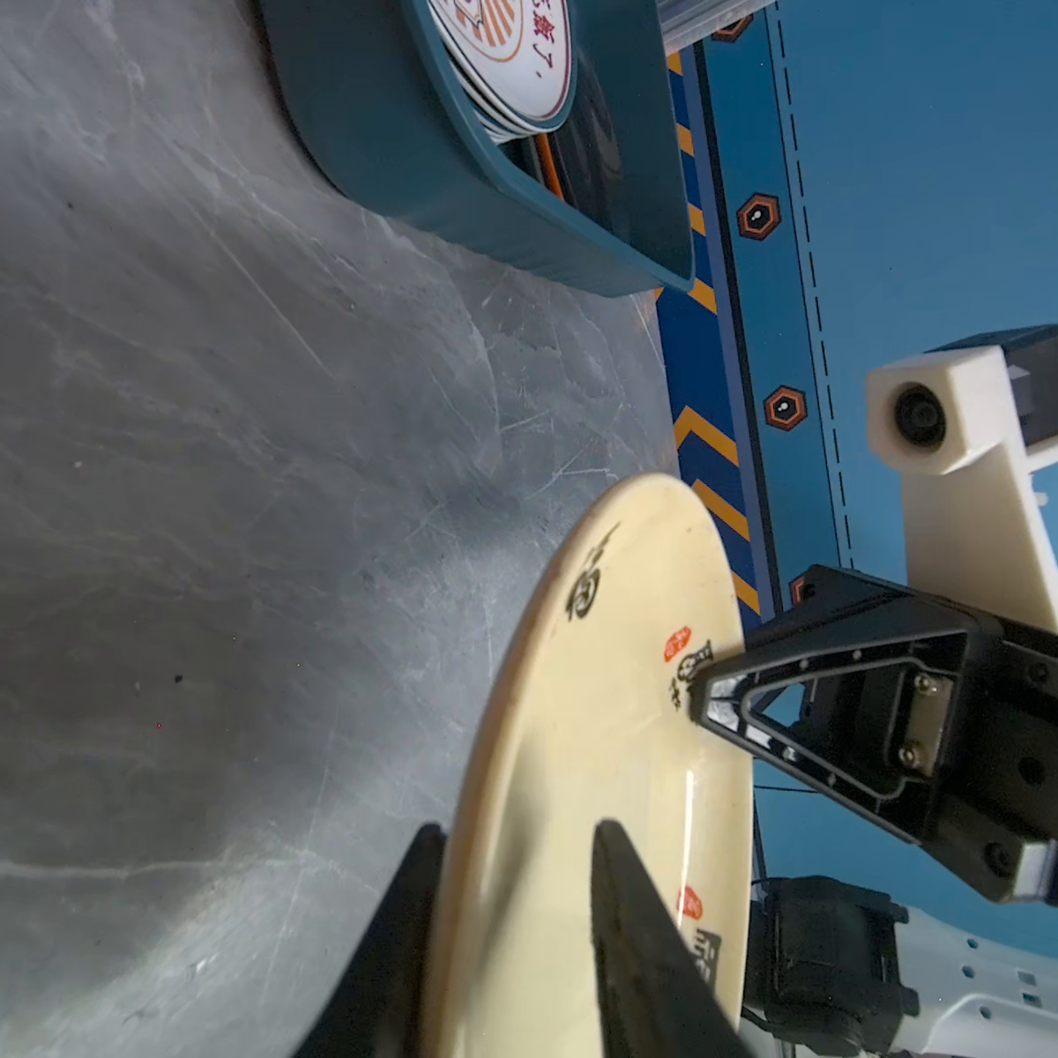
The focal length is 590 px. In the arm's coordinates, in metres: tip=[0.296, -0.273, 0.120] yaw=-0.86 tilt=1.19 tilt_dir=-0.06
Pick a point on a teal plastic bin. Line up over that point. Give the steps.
Teal plastic bin: pixel (376, 100)
Going straight down, the gripper lands at: (517, 861)
Error right in the image: about 0.014 m (measured parallel to the ground, though from here the point appears left of the landing spot)
Error up in the image: about 0.189 m
Image right, in the arm's axes = (cos(yaw), sin(yaw)) = (cos(-0.86), sin(-0.86)) = (0.652, -0.758)
Image up, in the arm's axes = (-sin(yaw), cos(yaw)) = (0.758, 0.652)
Move = error right * image right + error up * image up = 0.014 * (0.652, -0.758) + 0.189 * (0.758, 0.652) = (0.152, 0.113) m
New position = tip + move = (0.296, -0.273) + (0.152, 0.113) = (0.448, -0.160) m
Distance to move = sqrt(0.152^2 + 0.113^2) = 0.189 m
Lined up before moving (within 0.02 m)? 0.189 >= 0.02, so no
